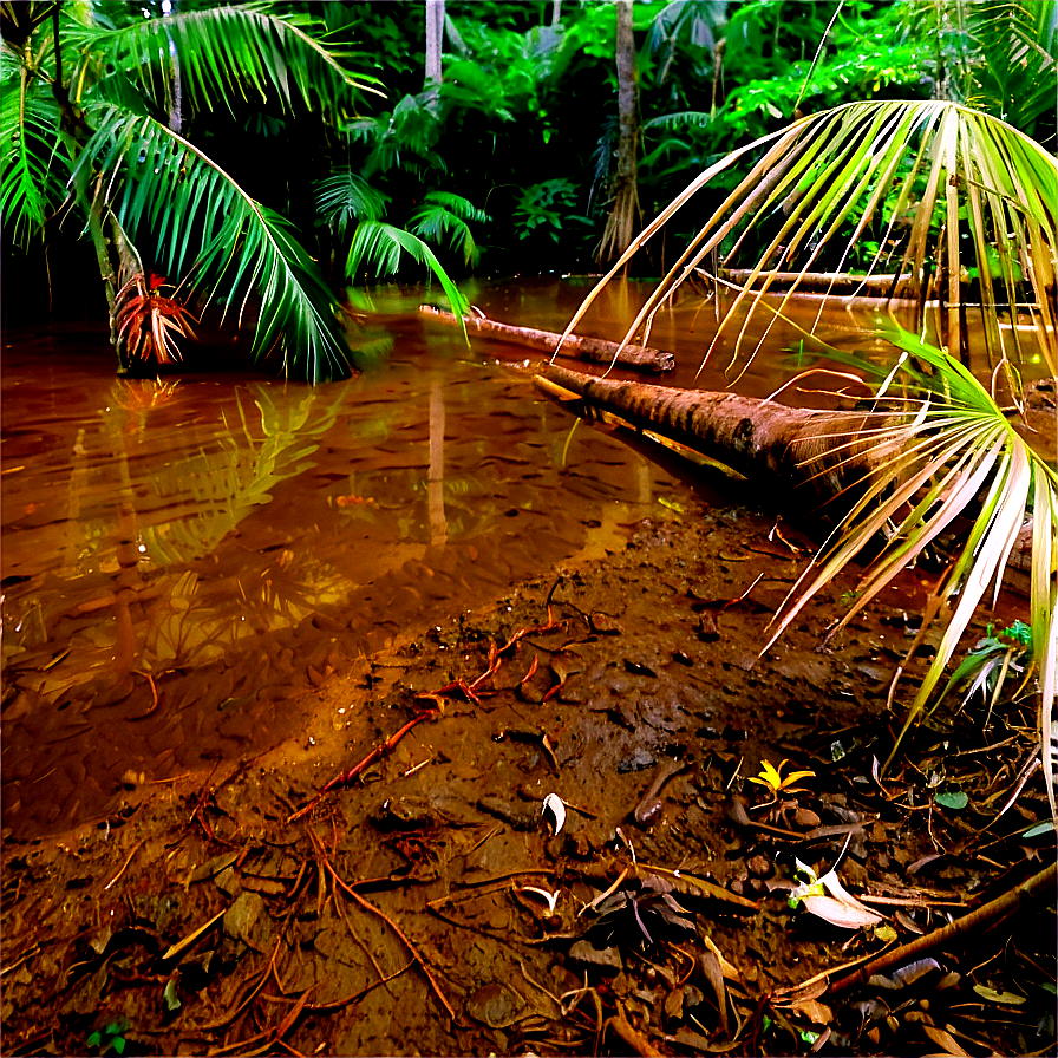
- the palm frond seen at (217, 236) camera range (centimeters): 391
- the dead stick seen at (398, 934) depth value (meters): 1.31
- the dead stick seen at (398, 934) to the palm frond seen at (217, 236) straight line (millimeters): 3572
